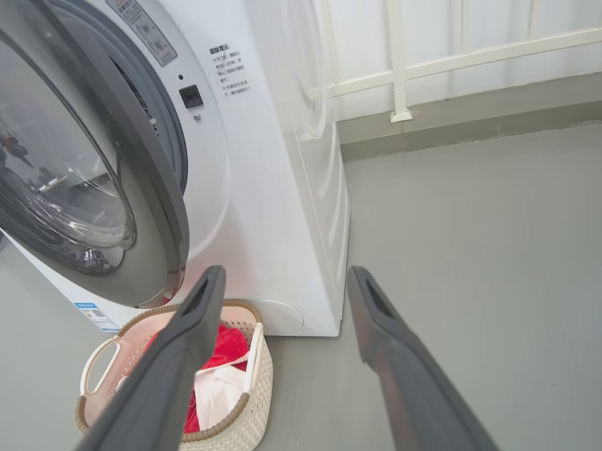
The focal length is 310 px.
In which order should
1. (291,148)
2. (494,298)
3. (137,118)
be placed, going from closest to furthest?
(137,118), (291,148), (494,298)

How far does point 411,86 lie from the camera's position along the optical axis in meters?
1.160

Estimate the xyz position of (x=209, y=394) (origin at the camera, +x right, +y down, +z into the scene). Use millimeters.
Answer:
(-145, 269, 475)

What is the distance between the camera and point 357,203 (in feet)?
3.052

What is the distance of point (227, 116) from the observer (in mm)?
335

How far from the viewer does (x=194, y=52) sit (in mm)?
298

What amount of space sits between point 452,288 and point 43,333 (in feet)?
3.442

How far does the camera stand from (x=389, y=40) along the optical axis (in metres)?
1.034

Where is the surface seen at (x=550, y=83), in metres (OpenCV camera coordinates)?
(0.847, -0.483, 1.077)

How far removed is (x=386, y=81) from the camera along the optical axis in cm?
107.5

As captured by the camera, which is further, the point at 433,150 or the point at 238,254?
the point at 433,150

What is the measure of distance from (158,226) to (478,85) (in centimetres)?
125.6

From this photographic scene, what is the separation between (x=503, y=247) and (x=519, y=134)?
0.553 meters

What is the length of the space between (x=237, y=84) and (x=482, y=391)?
0.526 m

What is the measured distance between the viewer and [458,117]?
3.455 ft

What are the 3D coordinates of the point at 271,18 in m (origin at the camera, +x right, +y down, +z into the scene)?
(-0.033, -0.228, 0.332)

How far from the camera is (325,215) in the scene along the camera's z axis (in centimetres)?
53.6

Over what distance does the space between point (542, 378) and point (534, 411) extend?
0.053 metres

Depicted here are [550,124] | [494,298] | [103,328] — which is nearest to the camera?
[494,298]

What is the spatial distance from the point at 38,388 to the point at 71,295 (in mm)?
242

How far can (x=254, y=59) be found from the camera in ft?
0.976

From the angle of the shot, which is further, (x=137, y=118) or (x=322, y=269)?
(x=322, y=269)

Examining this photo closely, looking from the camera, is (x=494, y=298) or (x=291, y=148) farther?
(x=494, y=298)
